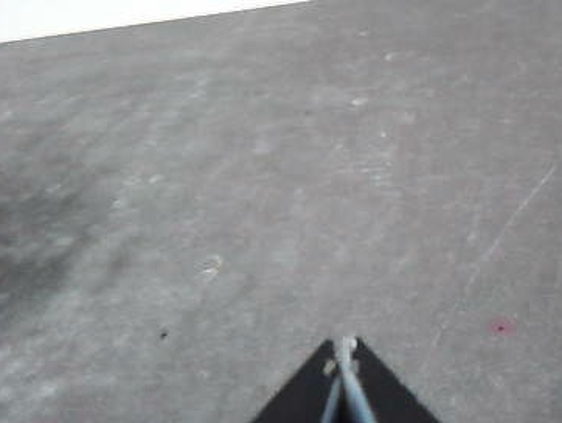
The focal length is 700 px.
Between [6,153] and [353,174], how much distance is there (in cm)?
29.9

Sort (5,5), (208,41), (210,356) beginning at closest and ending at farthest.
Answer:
(210,356) → (208,41) → (5,5)

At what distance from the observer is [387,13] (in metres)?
0.679

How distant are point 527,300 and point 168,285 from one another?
0.183m

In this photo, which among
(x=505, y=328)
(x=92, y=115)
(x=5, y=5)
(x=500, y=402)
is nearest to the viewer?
(x=500, y=402)

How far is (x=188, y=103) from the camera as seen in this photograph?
0.588 m

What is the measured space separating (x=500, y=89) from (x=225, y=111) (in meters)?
0.212

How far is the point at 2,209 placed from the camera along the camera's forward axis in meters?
0.494

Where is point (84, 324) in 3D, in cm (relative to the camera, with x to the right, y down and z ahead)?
(-9.9, 5.7, 36.4)

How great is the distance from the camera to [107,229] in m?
0.439

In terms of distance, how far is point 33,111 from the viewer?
647 mm

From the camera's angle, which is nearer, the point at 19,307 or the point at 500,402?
the point at 500,402

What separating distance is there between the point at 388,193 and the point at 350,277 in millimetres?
76

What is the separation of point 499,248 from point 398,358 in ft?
0.281

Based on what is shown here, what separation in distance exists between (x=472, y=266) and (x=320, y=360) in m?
0.231

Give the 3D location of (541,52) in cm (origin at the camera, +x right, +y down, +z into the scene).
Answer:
(19.8, -12.2, 52.1)

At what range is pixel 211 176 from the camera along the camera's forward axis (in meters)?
0.468

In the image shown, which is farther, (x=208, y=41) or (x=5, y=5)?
(x=5, y=5)

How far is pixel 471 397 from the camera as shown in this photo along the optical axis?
0.265 meters

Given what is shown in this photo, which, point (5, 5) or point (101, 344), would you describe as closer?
point (101, 344)

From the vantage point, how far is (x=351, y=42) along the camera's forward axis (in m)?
0.627

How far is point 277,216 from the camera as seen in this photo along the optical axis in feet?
1.339

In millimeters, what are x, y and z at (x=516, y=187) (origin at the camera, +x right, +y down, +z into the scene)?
(130, -13, 377)
